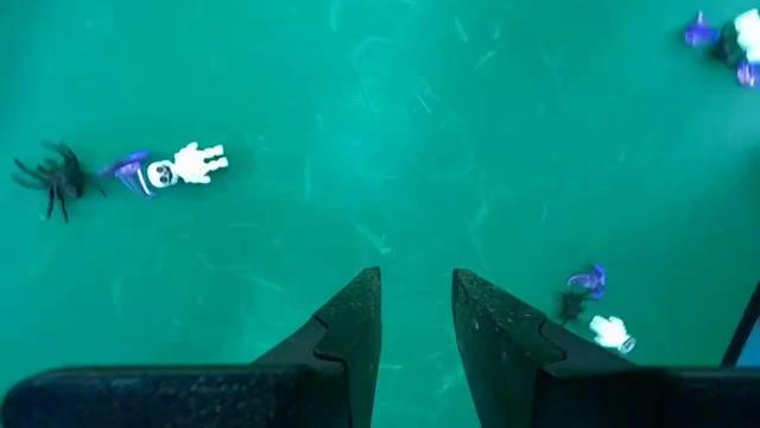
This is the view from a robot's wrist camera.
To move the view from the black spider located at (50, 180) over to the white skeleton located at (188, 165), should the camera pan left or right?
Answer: right
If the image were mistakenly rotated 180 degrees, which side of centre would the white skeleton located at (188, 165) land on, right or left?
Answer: right
